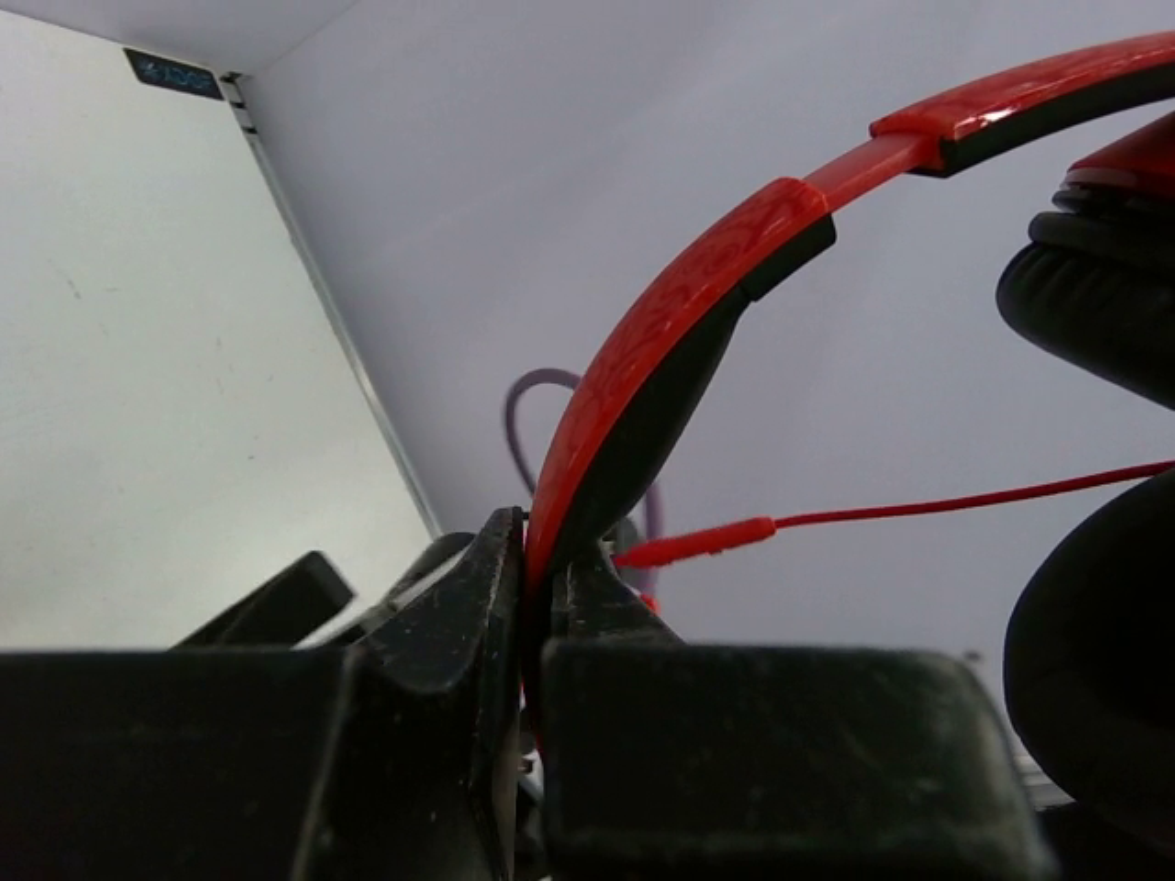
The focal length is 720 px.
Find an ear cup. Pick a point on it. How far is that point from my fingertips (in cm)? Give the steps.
Where the fingertips would meet: pixel (547, 528), depth ≈ 14.9 cm
Ear cup: pixel (1091, 311), depth ≈ 10.9 cm
Ahead = object depth - fingertip depth = 10.9 - 14.9 = -4.0 cm
Right of the fingertips ≈ 8.4 cm
Down from the fingertips ≈ -3.8 cm
Straight-line distance = sqrt(ahead^2 + right^2 + down^2) = sqrt((-4.0)^2 + 8.4^2 + (-3.8)^2) = 10.0 cm
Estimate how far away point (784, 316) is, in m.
0.728
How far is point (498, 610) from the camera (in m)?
0.093
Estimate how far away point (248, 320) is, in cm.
69.4
